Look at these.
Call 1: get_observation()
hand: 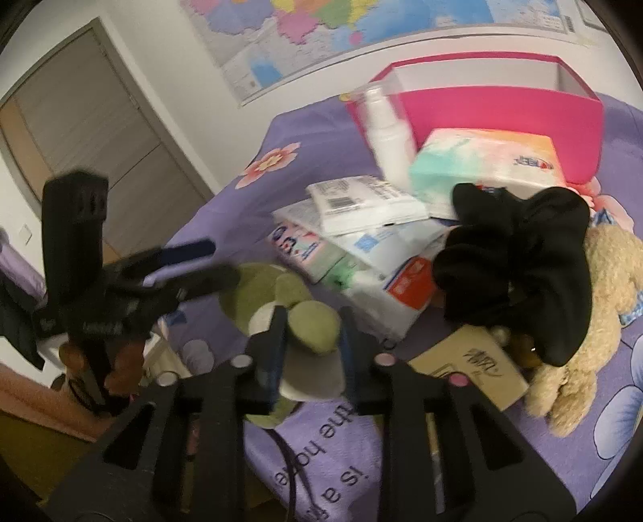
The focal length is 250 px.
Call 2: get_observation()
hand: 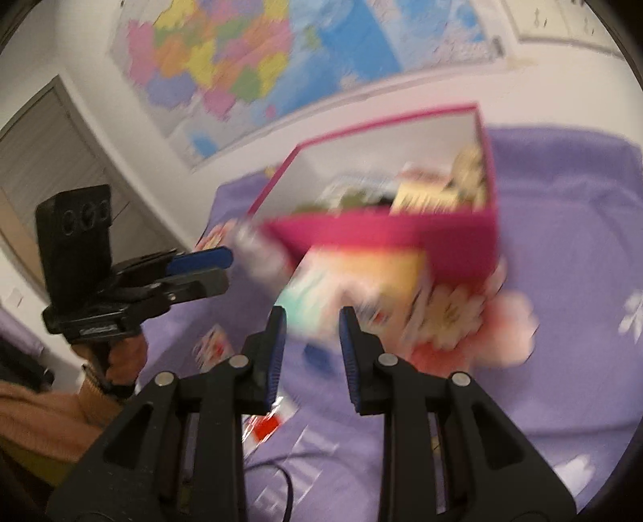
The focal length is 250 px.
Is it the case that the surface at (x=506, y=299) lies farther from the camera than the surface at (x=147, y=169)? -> nope
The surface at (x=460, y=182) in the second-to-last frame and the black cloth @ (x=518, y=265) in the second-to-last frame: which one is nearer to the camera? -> the black cloth @ (x=518, y=265) in the second-to-last frame
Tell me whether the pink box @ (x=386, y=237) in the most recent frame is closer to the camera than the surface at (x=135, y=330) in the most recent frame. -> nope
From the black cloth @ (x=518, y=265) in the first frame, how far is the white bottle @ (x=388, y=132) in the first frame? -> 0.159m
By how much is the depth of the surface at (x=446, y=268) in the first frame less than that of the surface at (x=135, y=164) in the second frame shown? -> 0.958m
